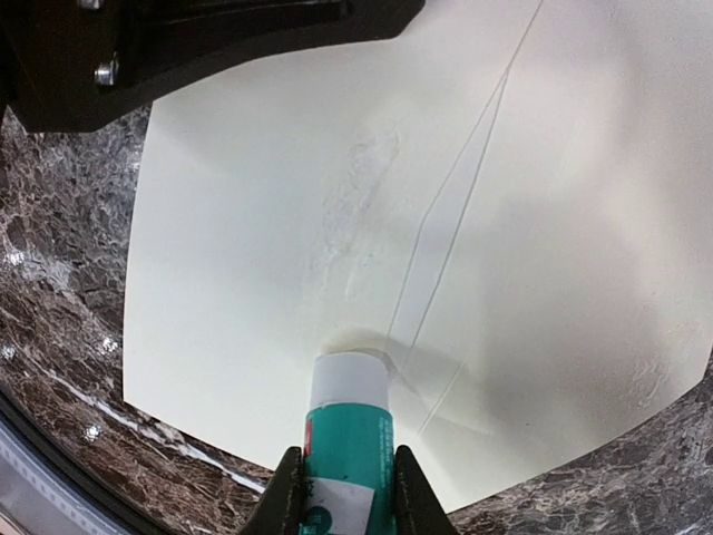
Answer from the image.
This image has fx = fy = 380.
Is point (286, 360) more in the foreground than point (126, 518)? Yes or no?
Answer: yes
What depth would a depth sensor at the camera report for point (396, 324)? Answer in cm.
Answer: about 10.5 cm
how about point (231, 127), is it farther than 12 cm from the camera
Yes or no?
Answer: no
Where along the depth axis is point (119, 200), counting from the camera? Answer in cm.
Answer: about 10.7 cm
